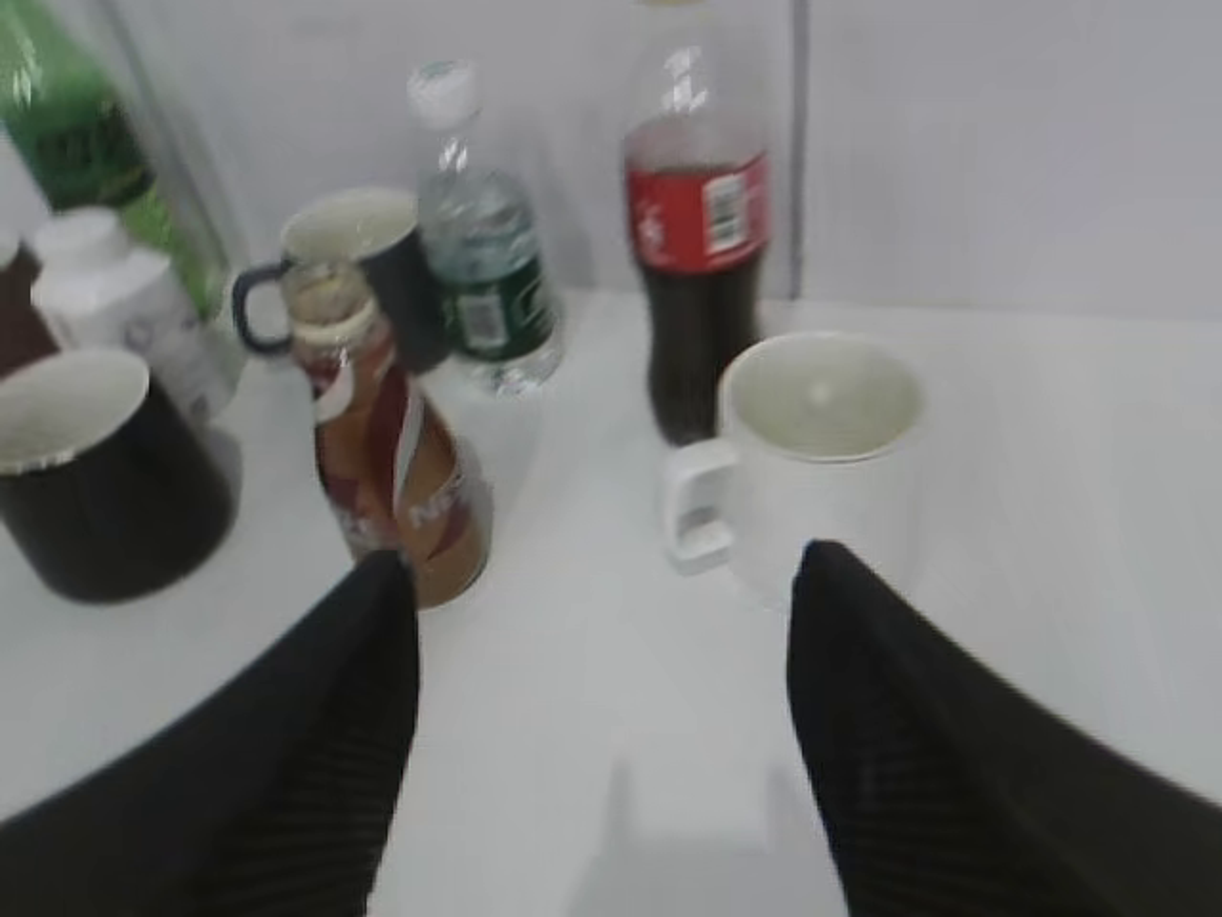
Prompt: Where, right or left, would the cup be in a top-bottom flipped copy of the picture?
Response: Right

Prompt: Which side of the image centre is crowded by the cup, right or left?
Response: Right

